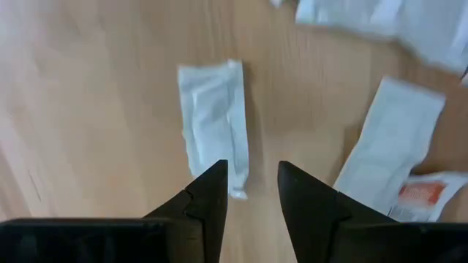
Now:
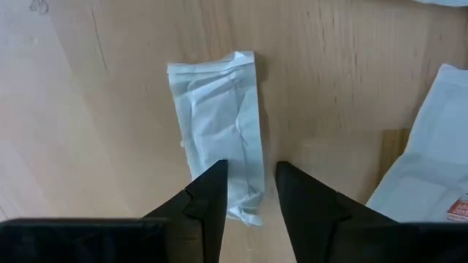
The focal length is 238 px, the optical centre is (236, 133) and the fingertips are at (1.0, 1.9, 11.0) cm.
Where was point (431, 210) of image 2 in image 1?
[382, 190]
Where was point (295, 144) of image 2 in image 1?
[278, 135]
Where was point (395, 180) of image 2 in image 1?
[354, 166]
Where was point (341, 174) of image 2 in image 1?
[313, 160]
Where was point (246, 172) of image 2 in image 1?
[233, 156]
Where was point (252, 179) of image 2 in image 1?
[239, 161]
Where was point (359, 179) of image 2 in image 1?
[327, 165]
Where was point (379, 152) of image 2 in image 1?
[342, 144]
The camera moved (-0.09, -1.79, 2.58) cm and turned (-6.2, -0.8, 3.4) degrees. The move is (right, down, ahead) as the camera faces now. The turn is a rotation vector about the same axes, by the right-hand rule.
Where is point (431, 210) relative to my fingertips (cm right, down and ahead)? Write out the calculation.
Match in image 1: (382, 190)
Lens distortion: small
Corrected for the turn = (382, 190) rotated by (6.2, 0.8, -3.4) degrees = (386, 155)
Shift in y = 155 − 210 = -55 px
Pixels from centre = 155 − 133 = 22 px
Depth = (focal length × move down − pixels from centre × move ahead) / shift = (238 × (-1.79) − 22 × 2.58) / (-55) = (-426.02 − 56.76) / (-55) = -482.78 / (-55) = 8.8 cm
Right of the camera = (x − centre x) × depth / focal length = (431 − 236) × 8.8 / 238 = 7.2 cm
Down from the camera = (y − centre y) × depth / focal length = (210 − 133) × 8.8 / 238 = 2.8 cm
From the fingertips = (right, down, depth) − fingertips = (7.2, 2.8, 8.8) − (1.0, 1.9, 11.0) = (6.2, 0.9, -2.2) cm
Between the fingers? no
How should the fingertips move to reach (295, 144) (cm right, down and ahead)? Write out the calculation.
Match in image 1: (278, 135)
Lens distortion: small
Corrected for the turn = (278, 135) rotated by (6.2, 0.8, -3.4) degrees = (281, 107)
Shift in y = 107 − 144 = -37 px
Pixels from centre = 107 − 133 = -26 px
Depth = (focal length × move down − pixels from centre × move ahead) / shift = (238 × (-1.79) − (-26) × 2.58) / (-37) = (-426.02 − (-67.08)) / (-37) = -358.94 / (-37) = 9.7 cm
Right of the camera = (x − centre x) × depth / focal length = (295 − 236) × 9.7 / 238 = 2.4 cm
Down from the camera = (y − centre y) × depth / focal length = (144 − 133) × 9.7 / 238 = 0.4 cm
From the fingertips = (right, down, depth) − fingertips = (2.4, 0.4, 9.7) − (1.0, 1.9, 11.0) = (1.4, -1.5, -1.3) cm
Between the fingers? no
